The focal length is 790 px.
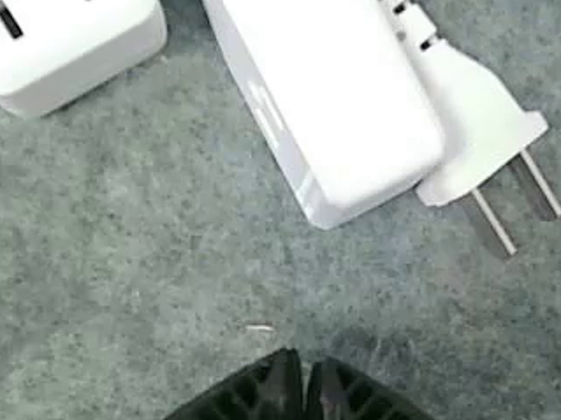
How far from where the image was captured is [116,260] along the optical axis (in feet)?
0.458

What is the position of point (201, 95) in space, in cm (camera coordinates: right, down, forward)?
(-1.4, -2.0, 14.5)

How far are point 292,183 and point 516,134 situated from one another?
0.127 ft

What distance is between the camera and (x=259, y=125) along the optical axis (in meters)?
0.140

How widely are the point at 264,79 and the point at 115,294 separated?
4.6 centimetres

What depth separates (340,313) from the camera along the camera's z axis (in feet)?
0.464

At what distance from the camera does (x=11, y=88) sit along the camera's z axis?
0.404ft

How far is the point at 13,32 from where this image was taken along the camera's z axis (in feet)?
0.402

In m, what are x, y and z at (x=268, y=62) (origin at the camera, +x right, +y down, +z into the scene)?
(-0.002, -0.022, 0.119)

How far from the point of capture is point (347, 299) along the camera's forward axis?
0.142 metres

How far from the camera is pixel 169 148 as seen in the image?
0.469 feet

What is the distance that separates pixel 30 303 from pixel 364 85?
67mm

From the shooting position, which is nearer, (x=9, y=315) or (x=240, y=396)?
(x=240, y=396)

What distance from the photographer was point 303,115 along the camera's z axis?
117 mm

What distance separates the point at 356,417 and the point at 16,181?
0.071 m

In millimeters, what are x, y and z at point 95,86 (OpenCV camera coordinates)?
(-32, -21, 143)

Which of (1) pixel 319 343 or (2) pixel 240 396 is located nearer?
(2) pixel 240 396

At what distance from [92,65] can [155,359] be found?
0.049m

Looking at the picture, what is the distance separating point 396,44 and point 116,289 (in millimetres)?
62

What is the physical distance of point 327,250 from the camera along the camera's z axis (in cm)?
14.3
